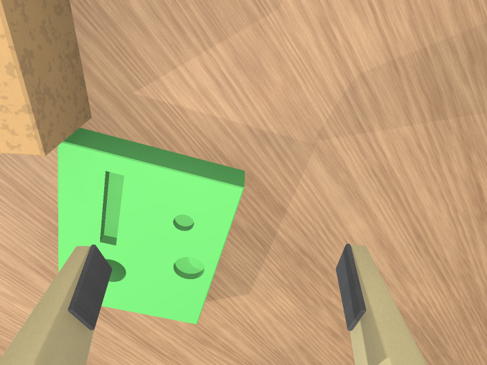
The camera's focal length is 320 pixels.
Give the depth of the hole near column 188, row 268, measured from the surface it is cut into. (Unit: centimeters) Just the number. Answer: 0.3
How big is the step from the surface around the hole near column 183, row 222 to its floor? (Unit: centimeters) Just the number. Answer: 0.3
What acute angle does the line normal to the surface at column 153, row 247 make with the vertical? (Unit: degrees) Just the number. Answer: 0
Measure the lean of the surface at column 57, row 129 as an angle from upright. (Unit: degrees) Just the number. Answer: 0
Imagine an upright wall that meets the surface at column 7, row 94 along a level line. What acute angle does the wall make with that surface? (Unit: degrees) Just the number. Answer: 90
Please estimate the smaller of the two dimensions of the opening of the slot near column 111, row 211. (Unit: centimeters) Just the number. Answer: 0.7
